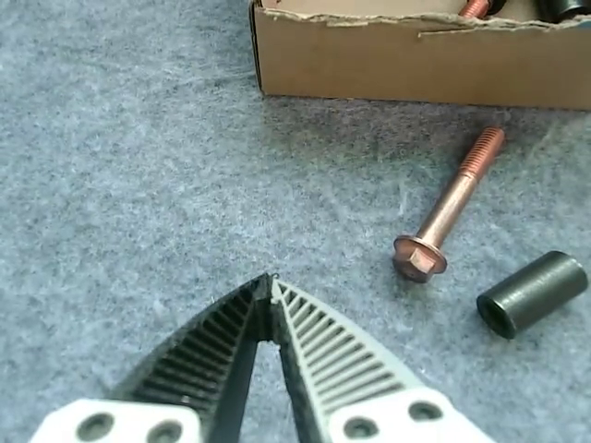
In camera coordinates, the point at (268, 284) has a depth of 12 centimetres.
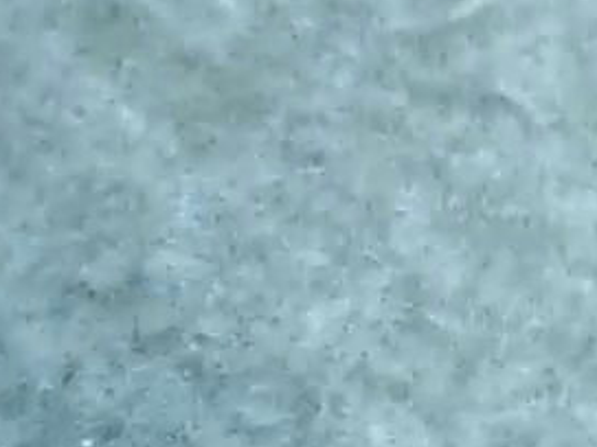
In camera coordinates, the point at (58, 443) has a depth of 14 centimetres.
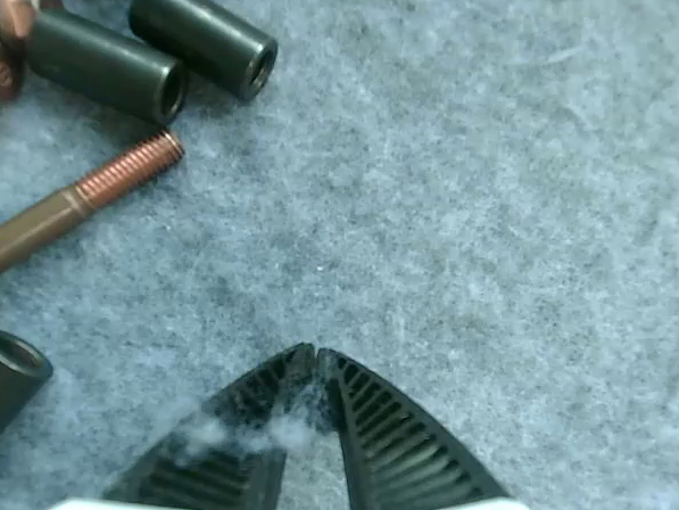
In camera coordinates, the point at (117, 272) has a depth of 13 centimetres.
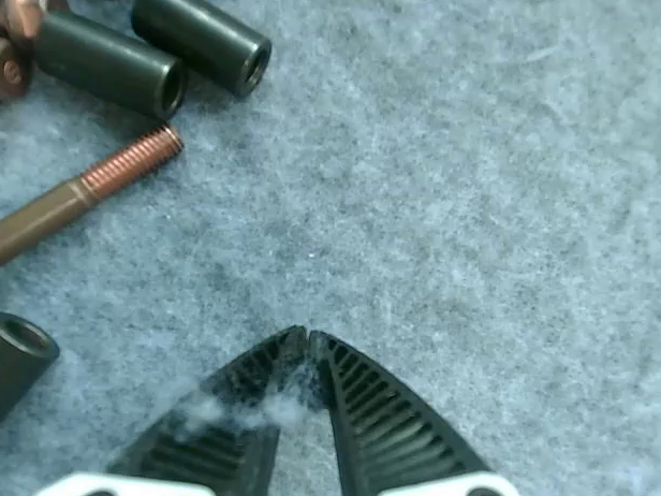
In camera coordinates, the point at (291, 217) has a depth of 14 centimetres.
